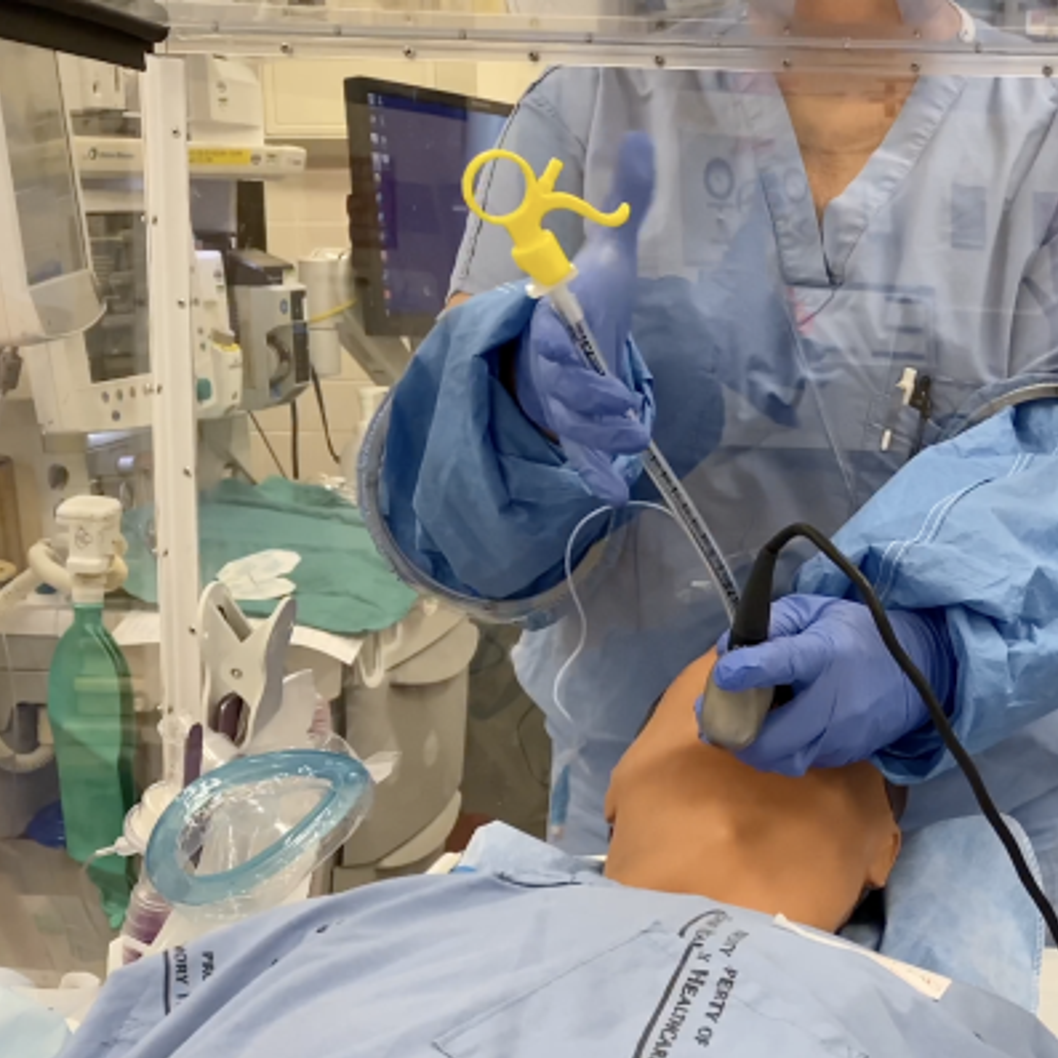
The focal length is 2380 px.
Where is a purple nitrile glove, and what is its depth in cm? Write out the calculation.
Position in the image: (608, 310)
Edge pixels: (587, 486), (630, 134)
Size in pixels = √((630 - 587)² + (486 - 134)²) = 355 px
True size ≈ 22.0 cm
Distance from the camera = focal length × true size / size in pixels = 2380 × 22.0 / 355 = 147.5 cm
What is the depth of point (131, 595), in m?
1.874
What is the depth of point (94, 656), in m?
1.883
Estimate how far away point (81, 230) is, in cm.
183.1
